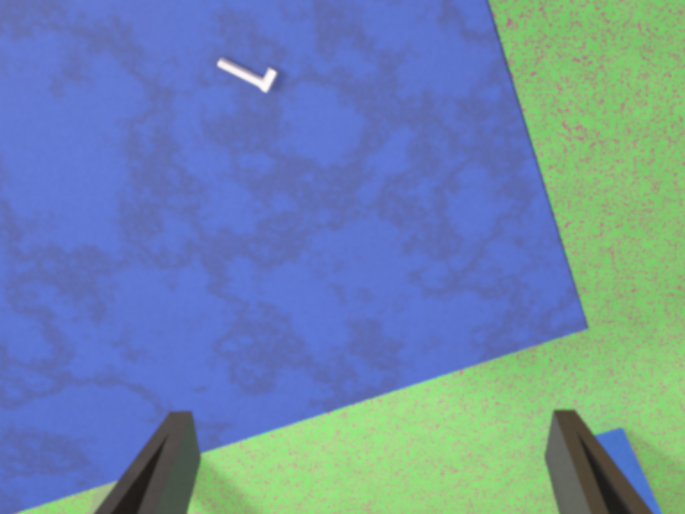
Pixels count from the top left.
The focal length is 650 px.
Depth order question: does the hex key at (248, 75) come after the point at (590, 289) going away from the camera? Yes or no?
no
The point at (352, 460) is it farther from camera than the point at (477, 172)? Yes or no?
yes
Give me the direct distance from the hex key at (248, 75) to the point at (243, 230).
The point at (243, 230) lies at a distance from the hex key at (248, 75) of about 11.3 centimeters.
